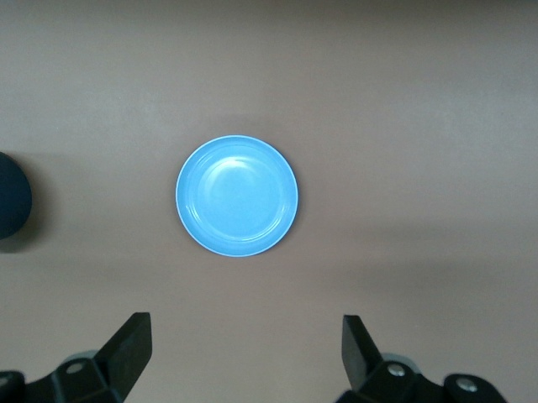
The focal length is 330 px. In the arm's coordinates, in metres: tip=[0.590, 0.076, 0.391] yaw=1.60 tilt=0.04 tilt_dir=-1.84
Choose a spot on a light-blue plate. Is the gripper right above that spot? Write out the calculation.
Light-blue plate: pixel (237, 194)
Spot straight below the gripper: (271, 214)
Gap right in the picture ≈ -0.056 m
Gap up in the picture ≈ 0.035 m
Picture right, in the arm's axes = (cos(yaw), sin(yaw)) = (cos(1.60), sin(1.60)) = (-0.029, 1.000)
Picture up, in the arm's axes = (-sin(yaw), cos(yaw)) = (-1.000, -0.029)
Move = gap right * picture right + gap up * picture up = -0.056 * (-0.029, 1.000) + 0.035 * (-1.000, -0.029) = (-0.033, -0.057) m
Goal = tip + move = (0.590, 0.076) + (-0.033, -0.057) = (0.557, 0.019) m
Length of the move = sqrt((-0.033)^2 + (-0.057)^2) = 0.066 m
Lined up (within 0.02 m)? 0.066 >= 0.02, so no
